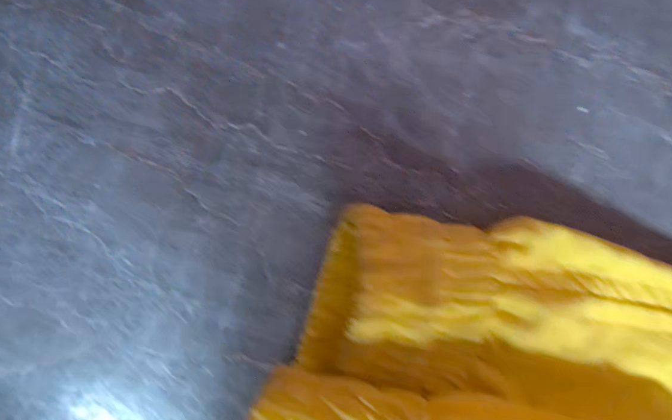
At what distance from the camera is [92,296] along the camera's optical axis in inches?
5.47

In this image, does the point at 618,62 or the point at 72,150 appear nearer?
the point at 72,150

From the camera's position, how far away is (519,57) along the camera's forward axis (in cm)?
15.4

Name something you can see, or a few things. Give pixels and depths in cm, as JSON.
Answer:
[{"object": "yellow shorts", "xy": [597, 374], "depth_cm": 14.9}]

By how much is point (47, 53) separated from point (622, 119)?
20.9 centimetres

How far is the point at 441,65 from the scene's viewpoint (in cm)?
15.0

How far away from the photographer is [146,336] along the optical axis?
14.1 cm

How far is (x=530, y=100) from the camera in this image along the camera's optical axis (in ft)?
0.508

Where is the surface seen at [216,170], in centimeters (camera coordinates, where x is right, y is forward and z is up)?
(-4.0, 14.2, 1.2)

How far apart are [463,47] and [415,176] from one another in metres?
0.048

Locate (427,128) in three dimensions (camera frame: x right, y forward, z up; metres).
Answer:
(0.035, 0.150, 0.028)

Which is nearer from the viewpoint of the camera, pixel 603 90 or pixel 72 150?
pixel 72 150

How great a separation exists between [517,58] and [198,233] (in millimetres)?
133

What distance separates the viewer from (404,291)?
0.134 metres

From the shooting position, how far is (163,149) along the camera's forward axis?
0.140 meters

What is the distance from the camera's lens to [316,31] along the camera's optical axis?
0.476 feet

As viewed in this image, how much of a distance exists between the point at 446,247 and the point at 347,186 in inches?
1.60
